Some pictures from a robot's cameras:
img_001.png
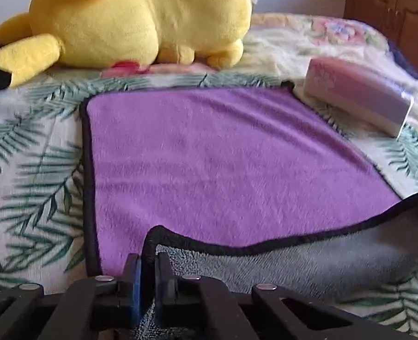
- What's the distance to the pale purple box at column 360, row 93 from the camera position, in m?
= 0.427
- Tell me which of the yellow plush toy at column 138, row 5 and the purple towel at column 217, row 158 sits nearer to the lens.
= purple towel
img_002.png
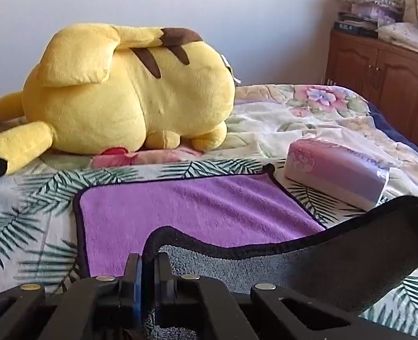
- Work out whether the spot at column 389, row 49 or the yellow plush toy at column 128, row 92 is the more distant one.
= spot at column 389, row 49
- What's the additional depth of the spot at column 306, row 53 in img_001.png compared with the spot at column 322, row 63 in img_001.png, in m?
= 0.293
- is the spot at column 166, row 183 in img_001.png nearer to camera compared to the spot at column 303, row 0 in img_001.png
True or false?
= true
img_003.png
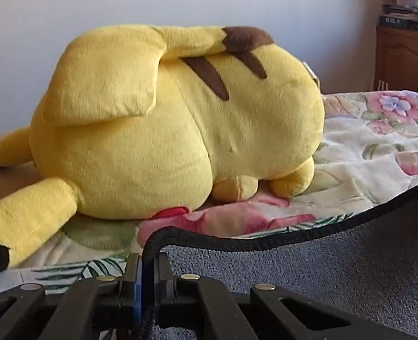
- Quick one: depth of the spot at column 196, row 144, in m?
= 0.388
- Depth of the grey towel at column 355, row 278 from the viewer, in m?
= 0.202
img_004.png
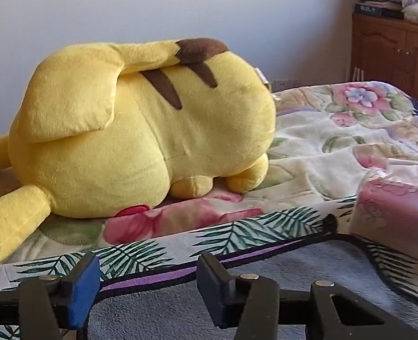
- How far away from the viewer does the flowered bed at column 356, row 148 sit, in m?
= 0.622
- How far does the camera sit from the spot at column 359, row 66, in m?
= 1.665
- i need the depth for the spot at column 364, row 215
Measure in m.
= 0.368
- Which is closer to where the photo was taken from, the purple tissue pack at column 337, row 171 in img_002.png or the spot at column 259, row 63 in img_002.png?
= purple tissue pack at column 337, row 171 in img_002.png
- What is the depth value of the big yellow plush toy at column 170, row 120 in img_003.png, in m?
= 0.370
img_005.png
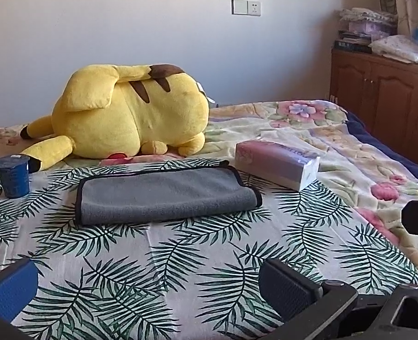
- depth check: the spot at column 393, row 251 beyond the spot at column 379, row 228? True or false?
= false
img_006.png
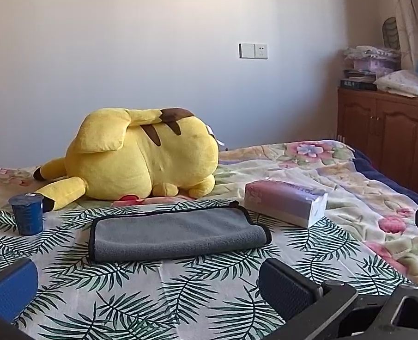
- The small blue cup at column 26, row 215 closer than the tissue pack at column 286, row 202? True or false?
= true
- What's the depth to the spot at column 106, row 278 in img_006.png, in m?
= 0.451
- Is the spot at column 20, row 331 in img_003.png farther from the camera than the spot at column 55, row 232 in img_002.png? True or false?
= false
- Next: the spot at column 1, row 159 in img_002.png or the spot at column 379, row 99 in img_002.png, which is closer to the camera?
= spot at column 1, row 159 in img_002.png
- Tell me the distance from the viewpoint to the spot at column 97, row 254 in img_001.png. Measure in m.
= 0.197
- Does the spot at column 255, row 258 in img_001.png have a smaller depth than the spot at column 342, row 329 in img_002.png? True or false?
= false
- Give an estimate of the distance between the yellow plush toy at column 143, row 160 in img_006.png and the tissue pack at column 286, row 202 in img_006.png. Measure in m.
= 0.359
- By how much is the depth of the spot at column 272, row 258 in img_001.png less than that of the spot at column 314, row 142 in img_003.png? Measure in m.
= 0.244
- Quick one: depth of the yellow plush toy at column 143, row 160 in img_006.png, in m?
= 0.817
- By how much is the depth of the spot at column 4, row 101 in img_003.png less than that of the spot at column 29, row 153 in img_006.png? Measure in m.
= 0.488
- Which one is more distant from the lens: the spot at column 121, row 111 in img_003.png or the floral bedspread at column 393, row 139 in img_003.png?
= floral bedspread at column 393, row 139 in img_003.png
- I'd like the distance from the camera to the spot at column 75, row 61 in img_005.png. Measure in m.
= 1.636
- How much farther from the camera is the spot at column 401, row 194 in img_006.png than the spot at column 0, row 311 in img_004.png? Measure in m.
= 0.780
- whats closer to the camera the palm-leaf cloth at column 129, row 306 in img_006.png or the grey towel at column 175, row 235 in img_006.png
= palm-leaf cloth
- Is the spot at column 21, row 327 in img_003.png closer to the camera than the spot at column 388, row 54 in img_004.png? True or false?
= true
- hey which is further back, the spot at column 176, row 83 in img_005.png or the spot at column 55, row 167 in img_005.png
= spot at column 176, row 83 in img_005.png
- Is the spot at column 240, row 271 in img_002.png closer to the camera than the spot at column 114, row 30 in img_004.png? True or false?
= true
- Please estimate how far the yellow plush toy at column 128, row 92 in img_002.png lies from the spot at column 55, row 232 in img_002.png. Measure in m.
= 0.291
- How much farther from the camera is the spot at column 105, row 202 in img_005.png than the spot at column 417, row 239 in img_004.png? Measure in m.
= 0.195
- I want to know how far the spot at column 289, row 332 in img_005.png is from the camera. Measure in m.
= 0.072
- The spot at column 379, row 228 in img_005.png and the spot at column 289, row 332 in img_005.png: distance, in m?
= 0.565
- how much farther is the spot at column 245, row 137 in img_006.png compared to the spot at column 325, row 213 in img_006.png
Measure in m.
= 1.237
